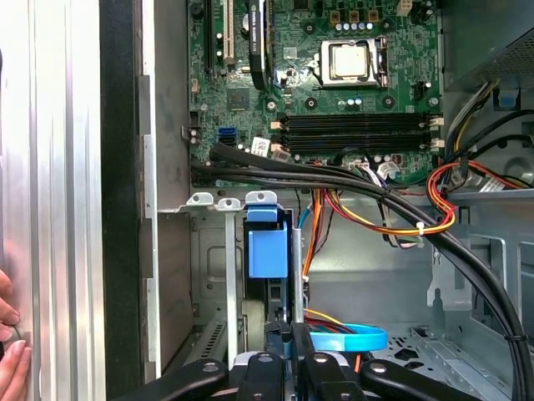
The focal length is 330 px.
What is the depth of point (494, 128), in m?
0.295
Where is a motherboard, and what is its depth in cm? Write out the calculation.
Position in the image: (334, 83)
Endpoints: (189, 91), (439, 91)
Size in pixels = 439 − 189 = 250 px
Physical size ≈ 24.4 cm
Distance = focal length × physical size / size in pixels = 330 × 24.4 / 250 = 32.2 cm
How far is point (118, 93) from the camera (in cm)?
16.9
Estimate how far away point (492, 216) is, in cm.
24.6
